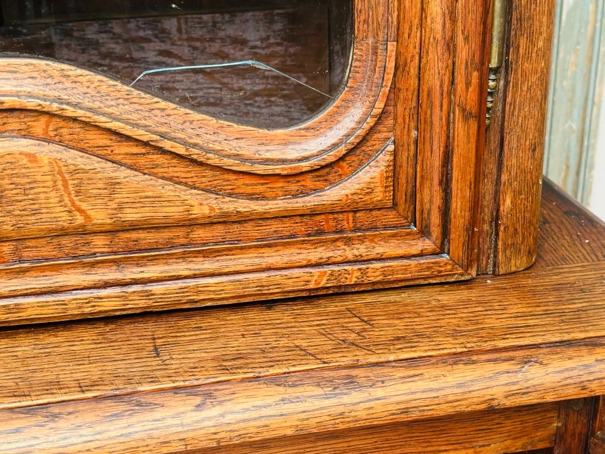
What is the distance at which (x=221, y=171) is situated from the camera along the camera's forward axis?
1.61 feet

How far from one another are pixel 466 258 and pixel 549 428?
0.15 meters

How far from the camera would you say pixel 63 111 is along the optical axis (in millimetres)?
451

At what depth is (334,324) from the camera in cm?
50

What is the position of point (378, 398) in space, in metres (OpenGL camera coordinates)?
(0.05, -0.11, -0.44)

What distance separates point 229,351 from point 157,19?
0.25 m

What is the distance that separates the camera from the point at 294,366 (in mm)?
449

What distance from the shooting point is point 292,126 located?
1.62ft

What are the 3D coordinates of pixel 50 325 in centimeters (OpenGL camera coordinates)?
(-20, -8, -51)

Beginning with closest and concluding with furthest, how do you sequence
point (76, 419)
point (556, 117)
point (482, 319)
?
point (76, 419), point (482, 319), point (556, 117)

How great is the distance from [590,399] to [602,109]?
540 millimetres

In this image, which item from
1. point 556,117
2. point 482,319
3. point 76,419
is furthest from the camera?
point 556,117

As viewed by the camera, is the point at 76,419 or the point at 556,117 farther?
the point at 556,117

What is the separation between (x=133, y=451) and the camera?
42cm

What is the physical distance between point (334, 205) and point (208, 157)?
0.10 m

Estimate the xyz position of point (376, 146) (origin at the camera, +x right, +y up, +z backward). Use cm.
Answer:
(6, 6, -51)

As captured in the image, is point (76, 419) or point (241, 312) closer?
point (76, 419)

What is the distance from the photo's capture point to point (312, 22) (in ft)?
1.60

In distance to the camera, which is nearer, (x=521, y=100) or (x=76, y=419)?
(x=76, y=419)

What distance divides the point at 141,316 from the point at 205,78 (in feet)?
0.63

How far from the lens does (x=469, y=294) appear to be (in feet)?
1.75

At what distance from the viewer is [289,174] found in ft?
1.63

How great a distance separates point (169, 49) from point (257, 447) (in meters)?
0.30
